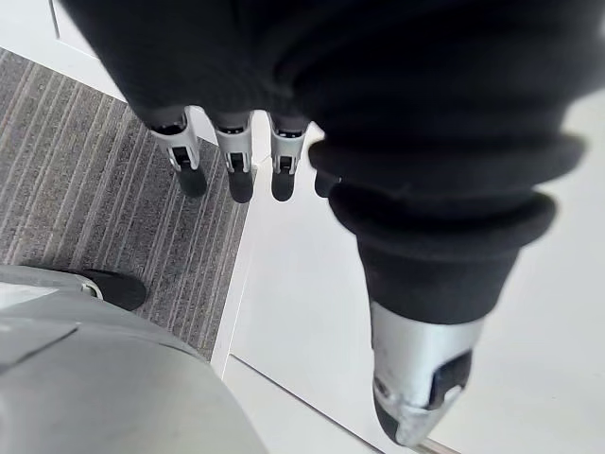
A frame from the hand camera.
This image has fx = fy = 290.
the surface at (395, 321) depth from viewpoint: 7cm
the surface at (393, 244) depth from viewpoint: 6cm
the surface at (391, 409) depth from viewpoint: 8cm
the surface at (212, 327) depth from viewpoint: 58cm
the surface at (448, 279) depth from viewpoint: 6cm
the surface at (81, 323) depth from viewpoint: 15cm
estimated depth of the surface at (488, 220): 5cm
